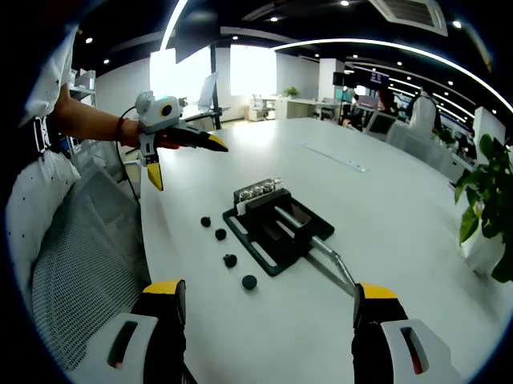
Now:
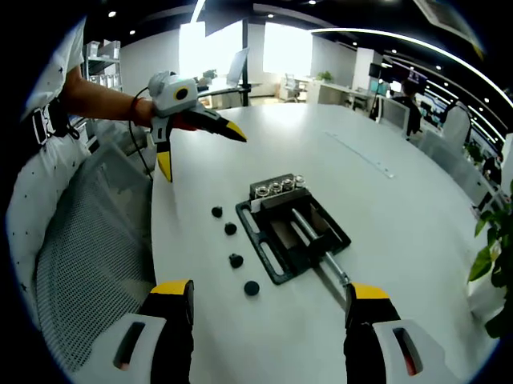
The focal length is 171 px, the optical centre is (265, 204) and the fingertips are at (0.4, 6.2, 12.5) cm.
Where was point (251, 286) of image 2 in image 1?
[248, 280]
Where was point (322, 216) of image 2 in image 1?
[304, 211]
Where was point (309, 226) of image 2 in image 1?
[292, 218]
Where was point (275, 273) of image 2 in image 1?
[269, 265]
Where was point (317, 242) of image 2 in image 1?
[302, 230]
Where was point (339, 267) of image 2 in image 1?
[328, 248]
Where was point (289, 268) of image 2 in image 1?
[281, 260]
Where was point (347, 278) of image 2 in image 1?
[337, 255]
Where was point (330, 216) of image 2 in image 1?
[311, 211]
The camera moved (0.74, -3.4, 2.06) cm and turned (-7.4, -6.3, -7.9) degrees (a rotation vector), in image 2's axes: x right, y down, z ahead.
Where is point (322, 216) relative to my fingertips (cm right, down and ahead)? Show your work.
Match in image 1: (304, 211)
Lens distortion: small
Without the rotation = (304, 211) rotated by (7.4, 6.3, 7.9) degrees = (325, 196)
Disparity in y = 196 - 216 = -20 px
Pixels from centre = 196 - 204 = -8 px
Depth = (focal length * move down - pixels from centre * move ahead) / disparity = (171 * (-3.4) - (-8) * 2.06) / (-20) = (-581.4 - (-16.48)) / (-20) = -564.92 / (-20) = 28.2 cm
Right of the camera ≈ 9.8 cm
Down from the camera ≈ 2.1 cm
Offset = (right, down, depth) - fingertips = (9.8, 2.1, 28.2) - (0.4, 6.2, 12.5) = (9.4, -4.1, 15.7) cm
Between the fingers? no
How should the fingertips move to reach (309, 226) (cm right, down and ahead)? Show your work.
Match in image 1: (292, 218)
Lens distortion: small
Without the rotation = (292, 218) rotated by (7.4, 6.3, 7.9) degrees = (311, 201)
Disparity in y = 201 - 226 = -25 px
Pixels from centre = 201 - 204 = -3 px
Depth = (focal length * move down - pixels from centre * move ahead) / disparity = (171 * (-3.4) - (-3) * 2.06) / (-25) = (-581.4 - (-6.18)) / (-25) = -575.22 / (-25) = 23.0 cm
Right of the camera ≈ 6.2 cm
Down from the camera ≈ 3.0 cm
Offset = (right, down, depth) - fingertips = (6.2, 3.0, 23.0) - (0.4, 6.2, 12.5) = (5.8, -3.2, 10.5) cm
Between the fingers? no
